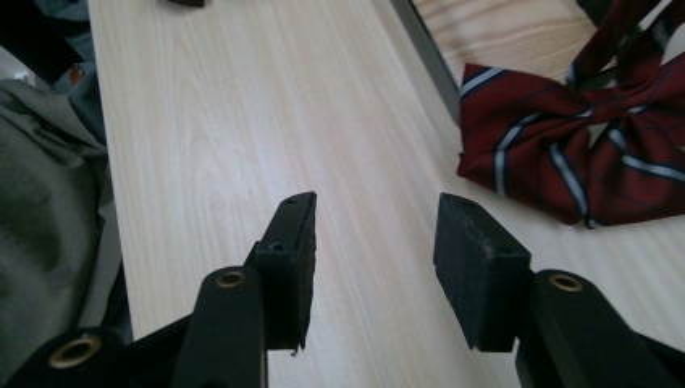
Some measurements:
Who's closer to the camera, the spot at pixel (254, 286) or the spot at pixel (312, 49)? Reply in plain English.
The spot at pixel (254, 286) is closer to the camera.
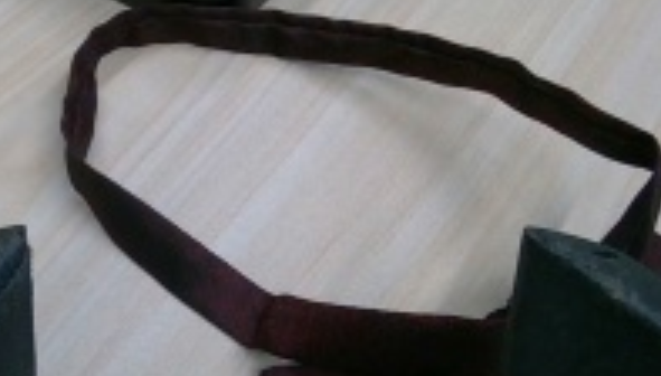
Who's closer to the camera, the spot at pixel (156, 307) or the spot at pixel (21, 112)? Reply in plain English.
The spot at pixel (156, 307) is closer to the camera.
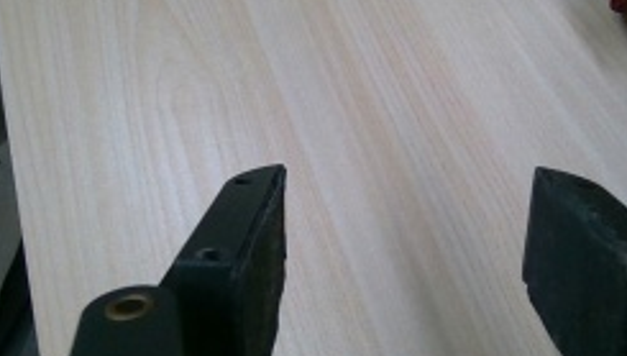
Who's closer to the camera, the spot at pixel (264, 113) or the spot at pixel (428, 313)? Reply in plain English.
The spot at pixel (428, 313) is closer to the camera.
